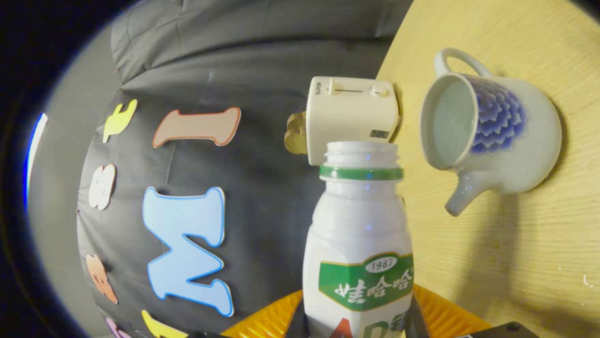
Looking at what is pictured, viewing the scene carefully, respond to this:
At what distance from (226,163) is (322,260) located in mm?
586

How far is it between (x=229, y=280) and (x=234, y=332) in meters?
0.525

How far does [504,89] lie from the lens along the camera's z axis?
6.9 cm

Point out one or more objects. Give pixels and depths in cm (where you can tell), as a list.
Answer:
- table (595,217)
- lidless teapot (493,132): 7.1 cm
- uncapped water bottle (359,265)

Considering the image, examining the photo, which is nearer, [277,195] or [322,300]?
[322,300]

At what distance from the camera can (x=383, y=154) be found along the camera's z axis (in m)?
0.087

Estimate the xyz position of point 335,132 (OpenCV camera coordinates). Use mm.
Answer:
(66, -80, 419)

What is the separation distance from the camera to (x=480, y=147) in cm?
7.6

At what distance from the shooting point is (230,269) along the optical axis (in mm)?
516

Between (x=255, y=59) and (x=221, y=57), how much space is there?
15.1cm

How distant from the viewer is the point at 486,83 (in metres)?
0.075

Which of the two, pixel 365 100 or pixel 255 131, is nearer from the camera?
pixel 365 100

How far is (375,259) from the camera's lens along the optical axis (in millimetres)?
76

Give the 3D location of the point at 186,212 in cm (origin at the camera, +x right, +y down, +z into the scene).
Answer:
(-33.5, 12.4, 56.5)

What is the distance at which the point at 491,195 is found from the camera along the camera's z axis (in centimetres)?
12.4

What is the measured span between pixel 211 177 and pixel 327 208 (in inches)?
22.99

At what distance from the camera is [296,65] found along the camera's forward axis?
703 mm

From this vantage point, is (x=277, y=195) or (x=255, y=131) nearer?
(x=277, y=195)
